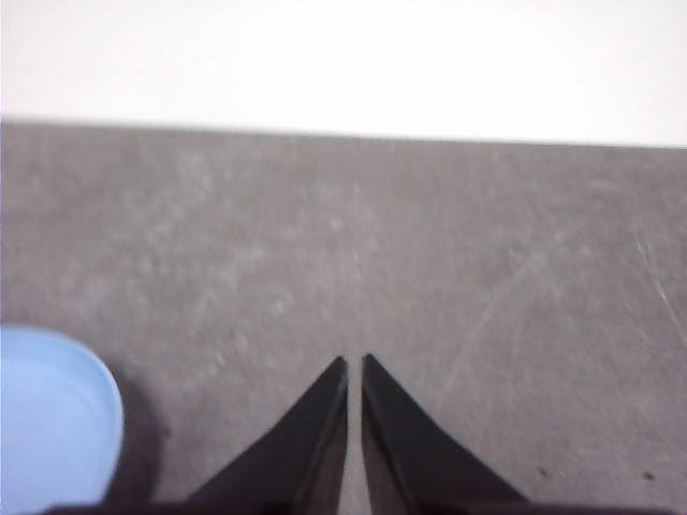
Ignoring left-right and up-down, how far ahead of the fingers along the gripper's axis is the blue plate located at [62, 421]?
Around 11.2 cm

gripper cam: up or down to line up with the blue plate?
Down

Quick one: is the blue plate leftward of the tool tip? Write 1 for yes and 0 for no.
1

